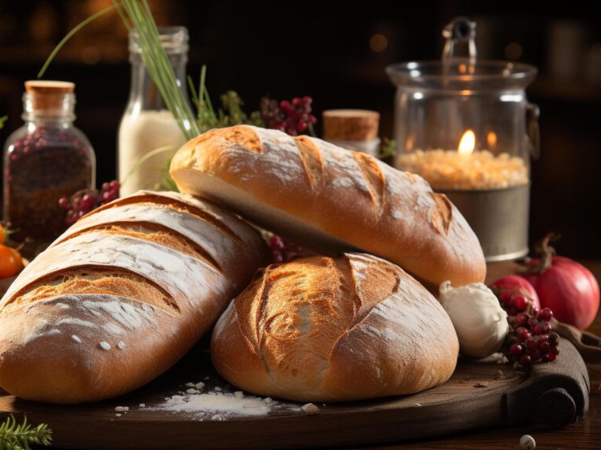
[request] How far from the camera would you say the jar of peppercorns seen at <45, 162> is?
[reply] about 138.1 centimetres
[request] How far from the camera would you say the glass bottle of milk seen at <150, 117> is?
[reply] about 139.5 centimetres
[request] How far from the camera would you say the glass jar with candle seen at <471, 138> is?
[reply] about 146.2 centimetres
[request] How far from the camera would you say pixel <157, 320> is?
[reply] about 106.9 centimetres
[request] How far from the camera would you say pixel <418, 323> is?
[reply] about 106.3 centimetres
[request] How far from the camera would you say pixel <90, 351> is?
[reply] about 102.7 centimetres
